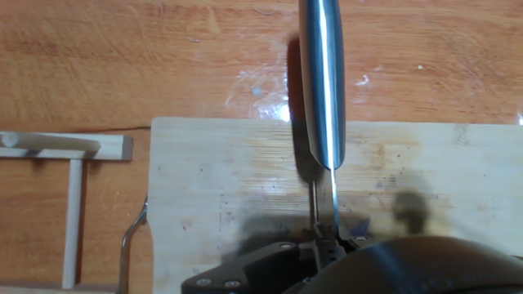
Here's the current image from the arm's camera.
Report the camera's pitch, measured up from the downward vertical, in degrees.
~5°
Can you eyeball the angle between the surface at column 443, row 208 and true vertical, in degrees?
~90°
